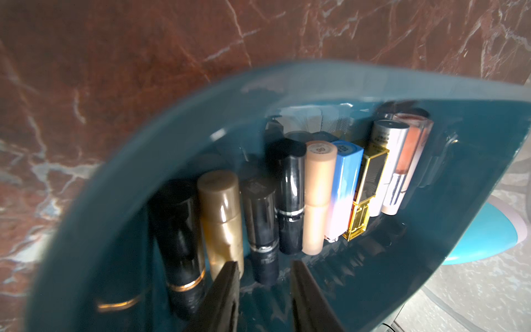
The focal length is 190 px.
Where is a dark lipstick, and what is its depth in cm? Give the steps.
Pixel: (262, 230)
Endpoints: (247, 232), (278, 229)
Span in pixels = √((278 − 247)² + (232 − 229)²) = 31 px
Physical span ≈ 1.9 cm
Distance = focal length × physical span / span in pixels = 190 × 1.9 / 31 = 11.6 cm
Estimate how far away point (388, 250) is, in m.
0.194
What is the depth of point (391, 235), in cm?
20.0
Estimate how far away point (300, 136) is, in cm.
11.6
